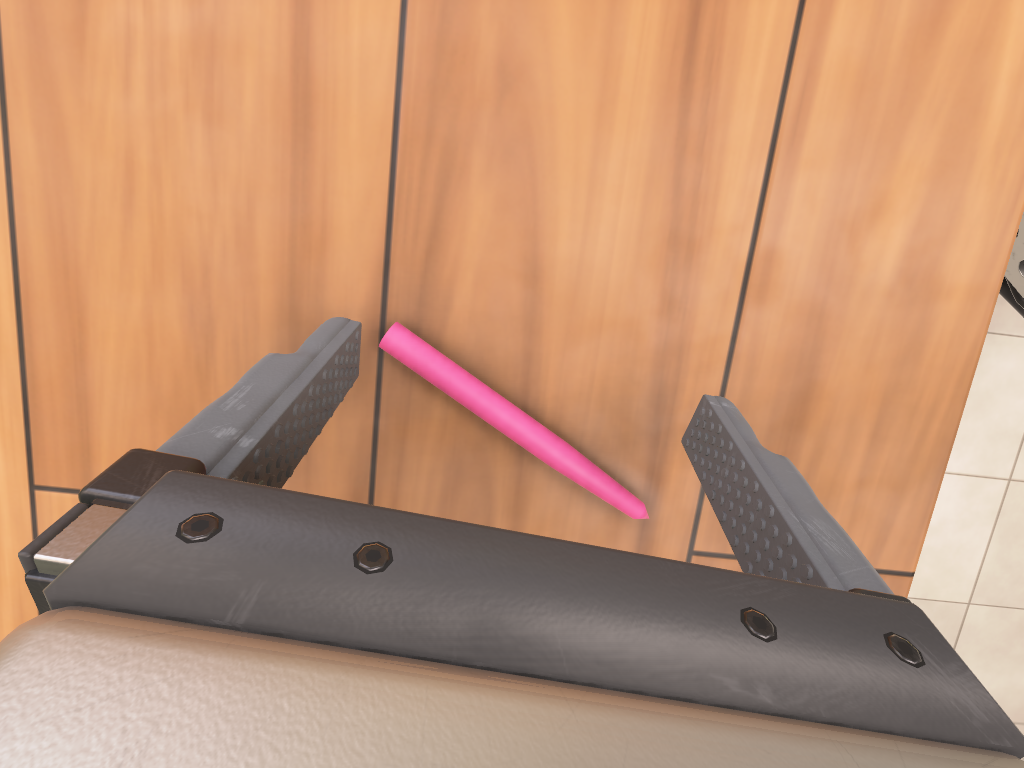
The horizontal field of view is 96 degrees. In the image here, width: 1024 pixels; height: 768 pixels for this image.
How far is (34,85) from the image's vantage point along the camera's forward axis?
166 millimetres

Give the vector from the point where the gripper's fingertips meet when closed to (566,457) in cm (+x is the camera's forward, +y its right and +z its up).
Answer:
(3.0, 1.5, -2.9)

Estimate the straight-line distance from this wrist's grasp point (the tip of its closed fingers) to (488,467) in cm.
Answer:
5.7

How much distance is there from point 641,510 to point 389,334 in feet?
0.400

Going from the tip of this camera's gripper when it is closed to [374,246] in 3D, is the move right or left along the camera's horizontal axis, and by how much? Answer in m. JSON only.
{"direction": "left", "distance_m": 0.059}

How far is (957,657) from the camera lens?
0.207 feet

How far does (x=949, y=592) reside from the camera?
1.046 metres

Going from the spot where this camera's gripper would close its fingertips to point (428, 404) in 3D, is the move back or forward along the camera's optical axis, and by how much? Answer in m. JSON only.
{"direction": "forward", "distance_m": 0.037}

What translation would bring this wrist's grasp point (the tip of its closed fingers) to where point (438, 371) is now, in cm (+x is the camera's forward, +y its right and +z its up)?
(2.3, -3.4, 0.5)

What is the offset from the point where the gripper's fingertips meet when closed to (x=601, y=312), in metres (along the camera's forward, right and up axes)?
(0.031, 0.029, 0.029)

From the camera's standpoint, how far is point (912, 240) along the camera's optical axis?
181 millimetres

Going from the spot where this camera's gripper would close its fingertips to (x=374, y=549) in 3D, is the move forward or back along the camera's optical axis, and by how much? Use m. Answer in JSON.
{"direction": "back", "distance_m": 0.095}

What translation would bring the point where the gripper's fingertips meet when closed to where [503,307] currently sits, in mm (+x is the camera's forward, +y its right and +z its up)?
(30, -9, 30)

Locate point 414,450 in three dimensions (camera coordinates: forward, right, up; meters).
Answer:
(0.193, -0.041, -0.028)

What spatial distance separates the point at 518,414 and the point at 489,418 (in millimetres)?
11

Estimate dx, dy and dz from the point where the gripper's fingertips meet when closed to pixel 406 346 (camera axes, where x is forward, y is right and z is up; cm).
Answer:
(2.1, -4.5, 1.4)

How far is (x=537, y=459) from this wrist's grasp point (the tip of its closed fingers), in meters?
0.053

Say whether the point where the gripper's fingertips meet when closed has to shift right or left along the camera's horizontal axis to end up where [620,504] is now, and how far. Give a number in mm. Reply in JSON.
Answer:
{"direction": "right", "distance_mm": 38}

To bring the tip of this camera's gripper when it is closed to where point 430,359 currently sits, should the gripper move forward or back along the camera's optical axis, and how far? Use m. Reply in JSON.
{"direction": "forward", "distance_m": 0.022}
